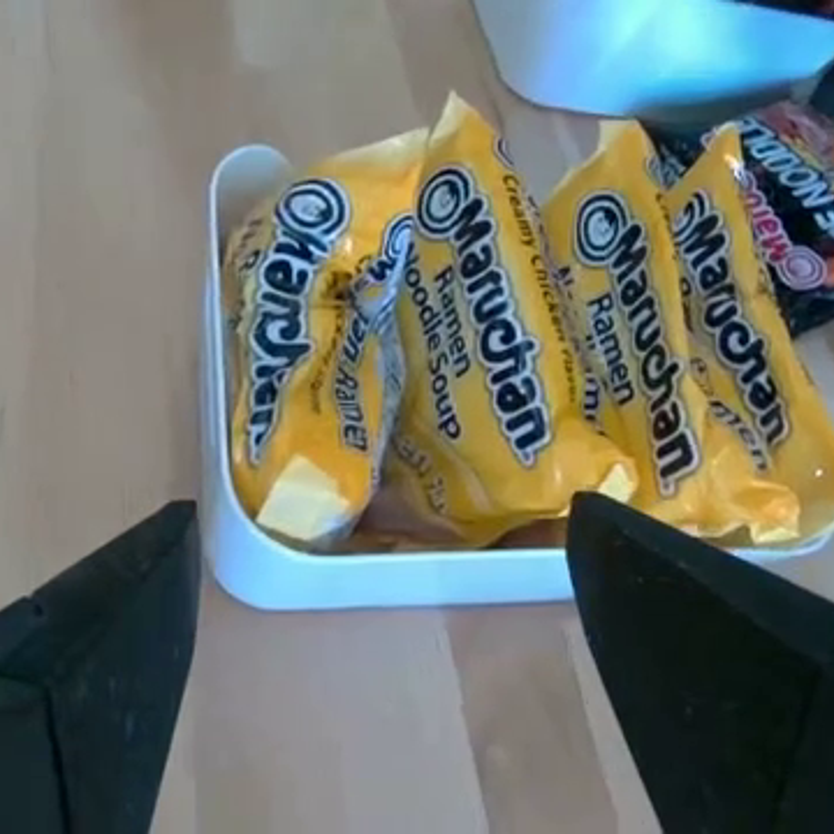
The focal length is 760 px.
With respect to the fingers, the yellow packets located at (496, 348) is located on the right.
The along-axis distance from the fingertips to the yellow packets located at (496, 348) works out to 11.0 cm.
